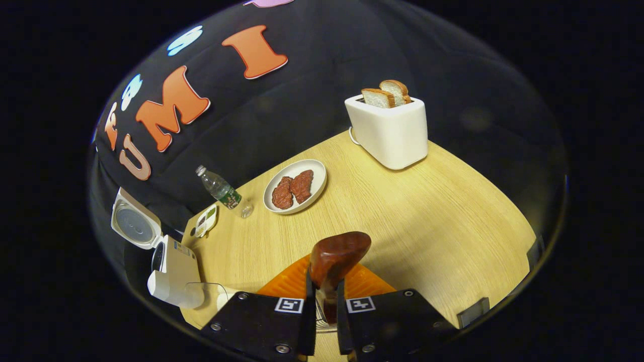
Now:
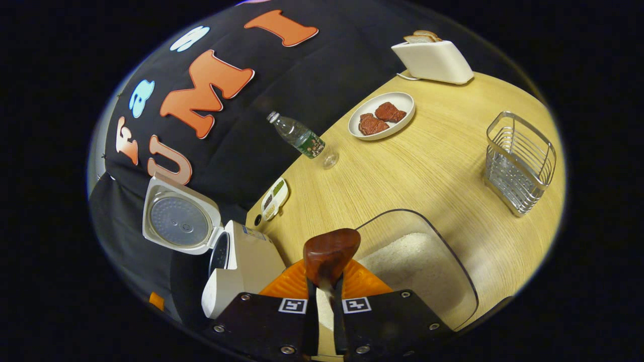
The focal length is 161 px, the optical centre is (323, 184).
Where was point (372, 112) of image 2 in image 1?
[291, 178]
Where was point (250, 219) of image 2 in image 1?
[188, 228]
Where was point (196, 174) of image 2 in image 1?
[153, 176]
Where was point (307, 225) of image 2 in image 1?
[218, 256]
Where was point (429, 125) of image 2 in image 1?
[320, 217]
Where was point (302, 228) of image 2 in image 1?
[215, 255]
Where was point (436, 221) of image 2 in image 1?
hidden
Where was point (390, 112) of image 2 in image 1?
[301, 187]
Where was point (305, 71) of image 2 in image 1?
[255, 111]
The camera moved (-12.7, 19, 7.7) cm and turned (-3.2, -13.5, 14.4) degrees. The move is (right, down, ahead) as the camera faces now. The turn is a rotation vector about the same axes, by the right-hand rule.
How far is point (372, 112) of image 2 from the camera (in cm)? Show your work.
In image 1: (291, 178)
Lens distortion: too large to triangulate
Estimated depth ≈ 40.9 cm
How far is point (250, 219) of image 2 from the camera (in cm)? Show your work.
In image 1: (188, 228)
Lens distortion: too large to triangulate
Estimated depth ≈ 69.6 cm
